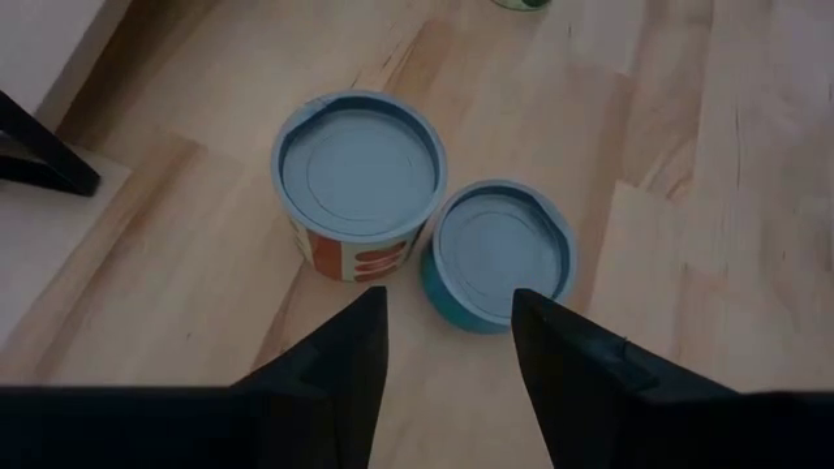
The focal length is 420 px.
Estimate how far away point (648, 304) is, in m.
0.22
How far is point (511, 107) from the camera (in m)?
0.25
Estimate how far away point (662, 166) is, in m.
0.26
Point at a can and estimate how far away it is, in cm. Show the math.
Pixel: (357, 150)
Edges: (287, 212), (443, 150)
Apparent span = sqrt((443 - 287)^2 + (212 - 150)^2) = 168 px
Physical span: about 6.3 cm
Distance = focal length * physical span / apparent span = 420 * 6.3 / 168 = 15.8 cm
